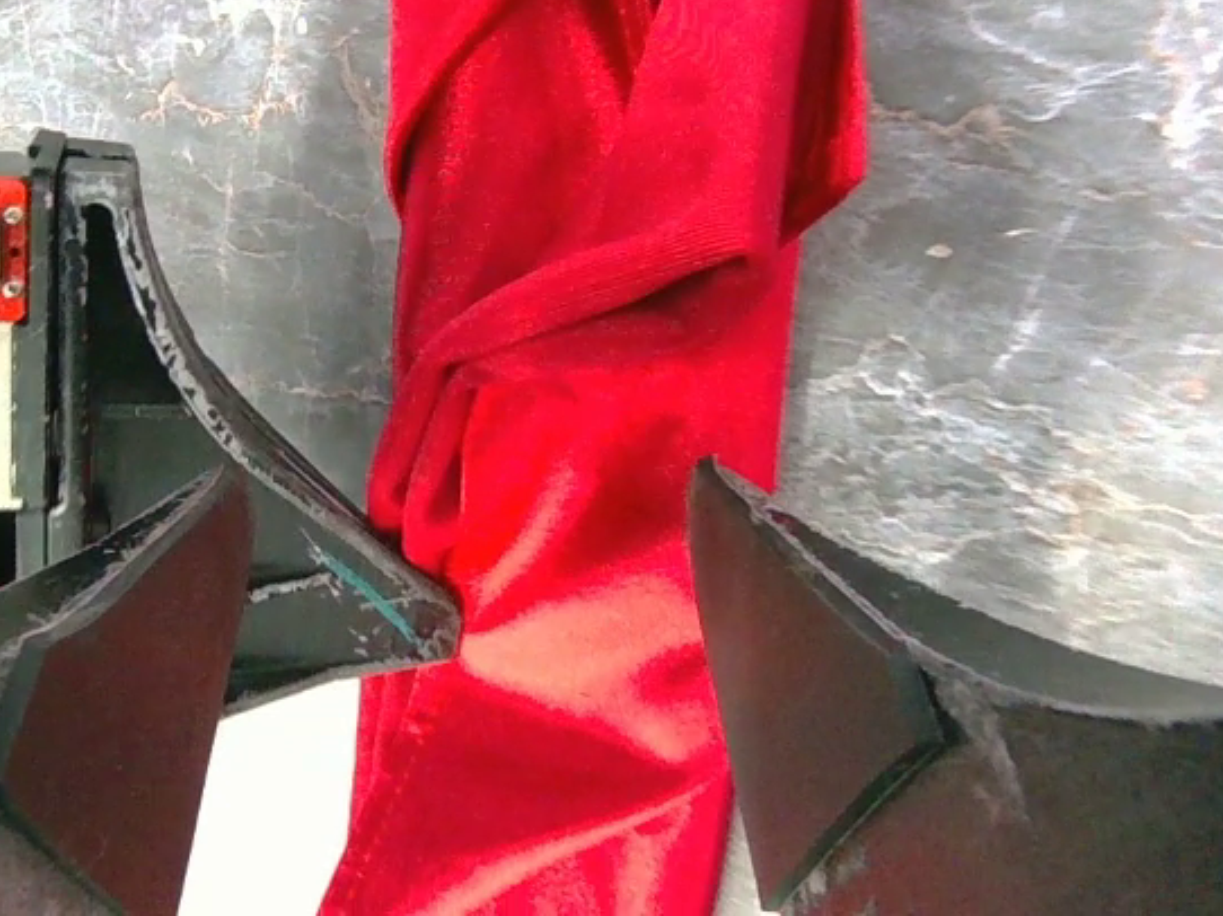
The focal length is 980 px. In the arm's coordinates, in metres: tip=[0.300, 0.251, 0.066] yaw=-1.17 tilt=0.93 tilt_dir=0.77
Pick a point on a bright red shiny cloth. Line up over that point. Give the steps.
Bright red shiny cloth: at (551, 407)
Where the gripper would land: (548, 463)
Gap right in the image: about 0.002 m
Gap up in the image: about 0.011 m
Image right, in the arm's axes = (cos(yaw), sin(yaw)) = (cos(-1.17), sin(-1.17)) = (0.390, -0.921)
Image up, in the arm's axes = (-sin(yaw), cos(yaw)) = (0.921, 0.390)
Move = gap right * image right + gap up * image up = 0.002 * (0.390, -0.921) + 0.011 * (0.921, 0.390) = (0.011, 0.002) m
New position = tip + move = (0.300, 0.251) + (0.011, 0.002) = (0.311, 0.253) m
Length of the move = sqrt(0.011^2 + 0.002^2) = 0.011 m
Lined up to begin with (within 0.02 m)? 0.011 < 0.02, so yes
